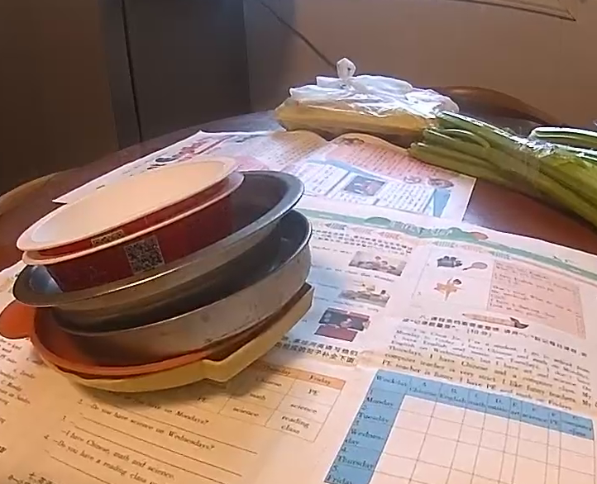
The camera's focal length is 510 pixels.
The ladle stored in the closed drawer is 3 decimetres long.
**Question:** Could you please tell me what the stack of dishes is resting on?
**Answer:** The stack of dishes is resting on printed paper sheets.

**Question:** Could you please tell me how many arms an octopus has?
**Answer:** An octopus has eight arms.

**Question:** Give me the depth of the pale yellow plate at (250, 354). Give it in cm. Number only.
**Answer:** 21.1

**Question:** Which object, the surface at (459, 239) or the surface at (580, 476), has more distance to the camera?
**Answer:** surface at (459, 239)

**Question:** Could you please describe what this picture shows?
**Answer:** A stack of bowls, pans and plates sits on printed newspaper sheets spread over a table, with a tied plastic bag and some green stalks behind it.

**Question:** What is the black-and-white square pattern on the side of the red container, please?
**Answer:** A QR code

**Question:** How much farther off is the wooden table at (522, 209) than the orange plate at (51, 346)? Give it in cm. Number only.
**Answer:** 23.2

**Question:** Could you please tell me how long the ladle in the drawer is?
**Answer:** The ladle in the drawer is 3 decimetres long.

